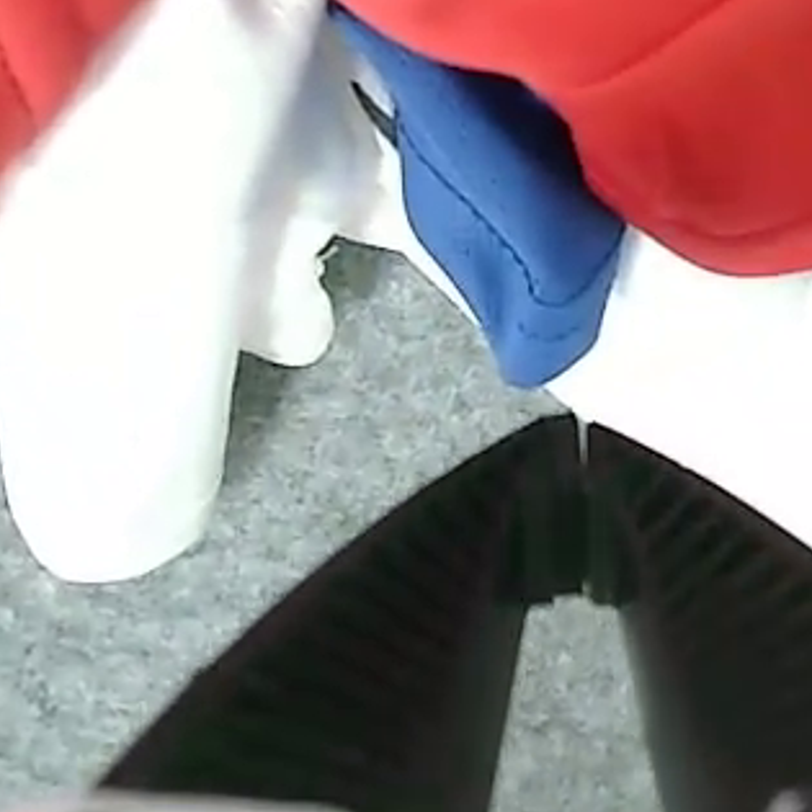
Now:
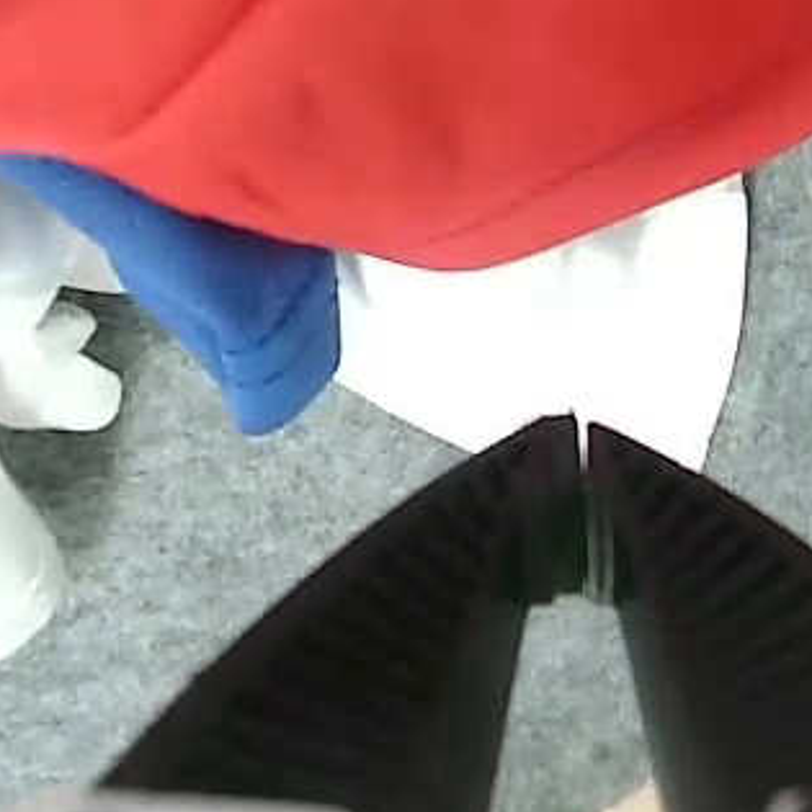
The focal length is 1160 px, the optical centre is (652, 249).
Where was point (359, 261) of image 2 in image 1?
[639, 251]
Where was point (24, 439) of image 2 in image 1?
hidden
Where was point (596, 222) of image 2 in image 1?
out of view
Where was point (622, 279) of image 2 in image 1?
out of view
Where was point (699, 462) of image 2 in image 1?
out of view
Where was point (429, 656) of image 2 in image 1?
on the gripper
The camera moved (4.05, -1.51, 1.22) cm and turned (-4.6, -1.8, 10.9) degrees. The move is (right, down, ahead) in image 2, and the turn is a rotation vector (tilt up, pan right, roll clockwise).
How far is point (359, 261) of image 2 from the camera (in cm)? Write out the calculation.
In image 1: (639, 251)
Lens distortion: small
With the camera's turn undone = (639, 251) rotated by (4.6, 1.8, -10.9) degrees = (667, 157)
Shift in x = 667 − 359 = 308 px
Pixels from centre = 667 − 652 = 15 px
Depth = (focal length × move right − pixels from centre × move ahead) ÷ shift = (1160 × 4.05 − 15 × 1.22) ÷ 308 = (4698 − 18.3) ÷ 308 = 4679.7 ÷ 308 = 15.2 cm
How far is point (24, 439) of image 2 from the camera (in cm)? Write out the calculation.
In image 1: hidden, so can't triangulate
Depth by eye ≈ 21.4 cm
